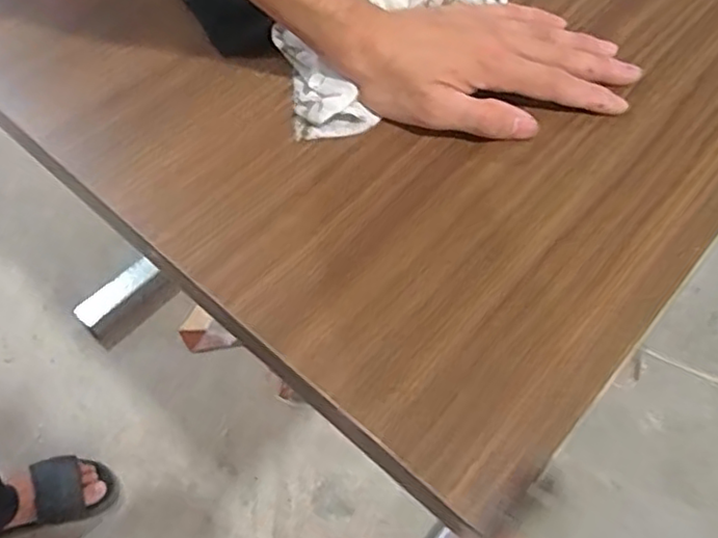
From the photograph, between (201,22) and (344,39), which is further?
(201,22)

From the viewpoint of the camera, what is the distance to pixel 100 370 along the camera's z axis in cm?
126.2

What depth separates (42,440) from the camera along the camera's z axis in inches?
47.13

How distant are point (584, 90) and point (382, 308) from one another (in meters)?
0.193

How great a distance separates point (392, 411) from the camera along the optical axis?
32.3cm

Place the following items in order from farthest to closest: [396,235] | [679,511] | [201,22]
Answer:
[679,511] > [201,22] > [396,235]

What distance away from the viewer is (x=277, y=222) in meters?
0.385

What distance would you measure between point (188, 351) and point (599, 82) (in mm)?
1016

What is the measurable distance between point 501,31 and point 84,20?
0.965 ft

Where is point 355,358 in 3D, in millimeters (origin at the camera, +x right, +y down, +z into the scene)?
(-2, 46, 339)

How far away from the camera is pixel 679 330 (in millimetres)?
1264

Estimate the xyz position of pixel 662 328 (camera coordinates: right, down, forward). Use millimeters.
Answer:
(584, 115, 1270)

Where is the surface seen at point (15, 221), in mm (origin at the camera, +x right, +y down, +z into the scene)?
(-755, -104, 1464)

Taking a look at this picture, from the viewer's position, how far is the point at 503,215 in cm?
37.8

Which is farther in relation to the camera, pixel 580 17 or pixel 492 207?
pixel 580 17

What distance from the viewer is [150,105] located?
433mm

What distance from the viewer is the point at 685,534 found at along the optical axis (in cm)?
106.6

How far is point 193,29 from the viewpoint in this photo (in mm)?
465

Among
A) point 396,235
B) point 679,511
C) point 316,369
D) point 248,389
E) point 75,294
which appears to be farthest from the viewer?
point 75,294

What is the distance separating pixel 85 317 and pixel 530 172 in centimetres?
107.2

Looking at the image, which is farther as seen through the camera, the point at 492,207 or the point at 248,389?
the point at 248,389

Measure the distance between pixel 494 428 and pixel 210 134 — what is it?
24.9 cm

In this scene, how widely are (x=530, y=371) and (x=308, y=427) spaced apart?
0.901m
